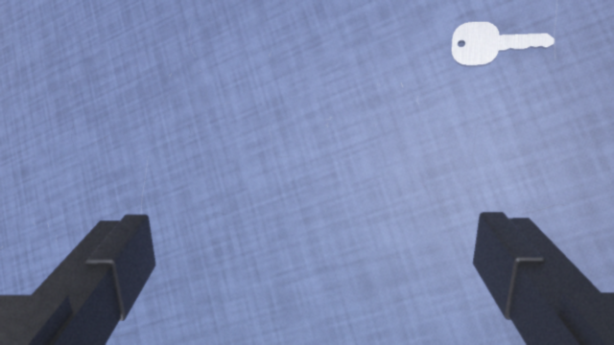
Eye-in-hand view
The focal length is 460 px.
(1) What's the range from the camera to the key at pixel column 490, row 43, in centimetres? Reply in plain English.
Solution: From the viewpoint of this photo, the key at pixel column 490, row 43 is 22.1 cm away.
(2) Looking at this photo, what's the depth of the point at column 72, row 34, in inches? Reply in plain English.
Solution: The camera sees the point at column 72, row 34 at a depth of 12.2 in.
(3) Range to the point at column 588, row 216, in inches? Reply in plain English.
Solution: In this image, the depth of the point at column 588, row 216 is roughly 8.0 in.
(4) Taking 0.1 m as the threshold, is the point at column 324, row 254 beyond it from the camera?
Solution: Yes
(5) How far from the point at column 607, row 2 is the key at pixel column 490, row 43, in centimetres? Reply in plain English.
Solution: The vector from the key at pixel column 490, row 43 to the point at column 607, row 2 has a length of 5.3 cm.
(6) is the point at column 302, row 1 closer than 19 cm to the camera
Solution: No
